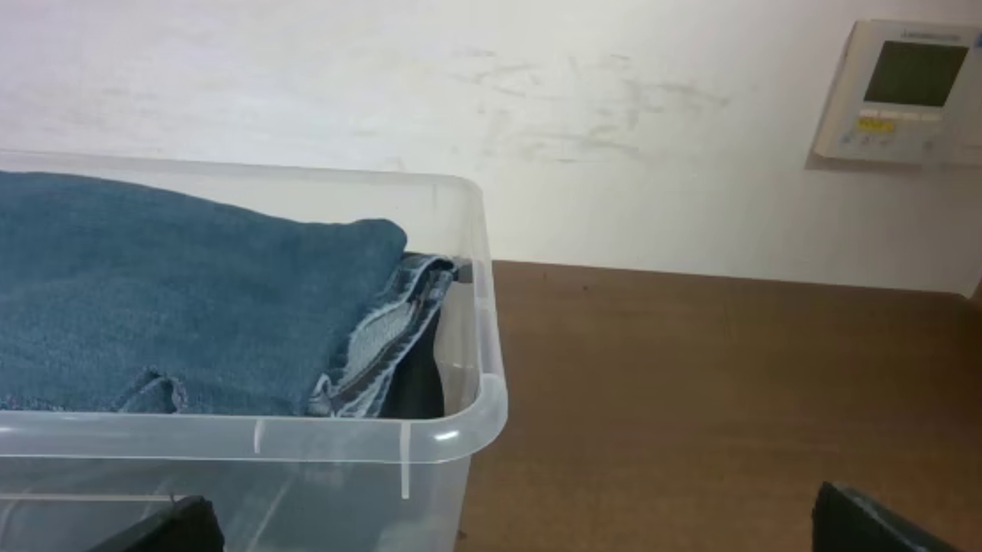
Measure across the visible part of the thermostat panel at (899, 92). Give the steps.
Actual size: about 13.6 cm
Edge pixels: (834, 87), (977, 98)
Size in pixels = sqrt((977 - 834)^2 + (98 - 87)^2) = 143 px
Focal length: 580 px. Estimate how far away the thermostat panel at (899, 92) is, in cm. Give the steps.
Depth = focal length * actual size / size in pixels = 580 * 13.6 / 143 = 55.2 cm
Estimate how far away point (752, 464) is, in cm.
37.8
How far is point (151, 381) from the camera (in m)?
0.207
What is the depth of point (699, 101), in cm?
54.6
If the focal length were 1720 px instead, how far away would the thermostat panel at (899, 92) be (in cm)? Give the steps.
Depth = focal length * actual size / size in pixels = 1720 * 13.6 / 143 = 163.6 cm
